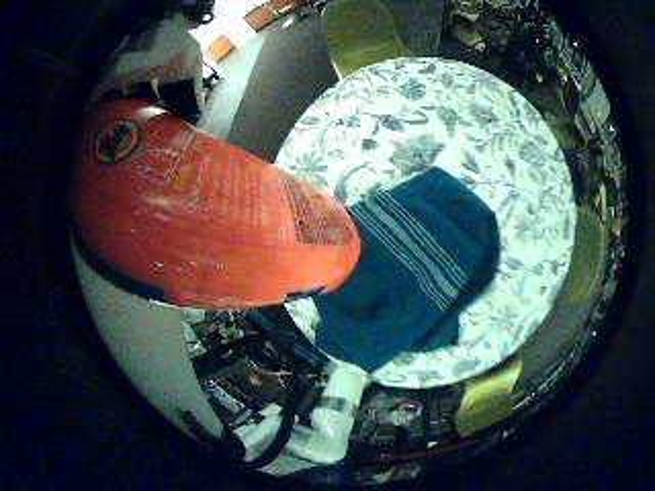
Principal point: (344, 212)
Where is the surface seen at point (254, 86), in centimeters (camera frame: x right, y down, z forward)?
(-130.4, -164.3, 157.2)

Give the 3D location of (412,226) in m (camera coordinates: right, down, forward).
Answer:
(0.101, 0.033, 0.233)

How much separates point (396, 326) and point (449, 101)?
1.677 ft

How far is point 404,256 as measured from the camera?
23.9cm

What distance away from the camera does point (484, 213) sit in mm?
180

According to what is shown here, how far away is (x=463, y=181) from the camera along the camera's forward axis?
26.6 cm

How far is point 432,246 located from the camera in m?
0.21

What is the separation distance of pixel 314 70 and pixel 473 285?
2.07m

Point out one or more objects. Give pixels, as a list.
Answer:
- orange spray bottle [195, 213]

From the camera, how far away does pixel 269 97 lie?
1443 millimetres

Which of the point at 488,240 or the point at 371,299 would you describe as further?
the point at 371,299

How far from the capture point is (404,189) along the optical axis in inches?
10.10

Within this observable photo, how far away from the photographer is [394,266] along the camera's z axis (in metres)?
0.24

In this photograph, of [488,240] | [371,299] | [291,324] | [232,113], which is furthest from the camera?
[232,113]

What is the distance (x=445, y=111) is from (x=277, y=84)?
2008mm

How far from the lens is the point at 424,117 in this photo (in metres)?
0.30

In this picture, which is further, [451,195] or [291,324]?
[291,324]

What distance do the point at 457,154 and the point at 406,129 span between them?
123mm
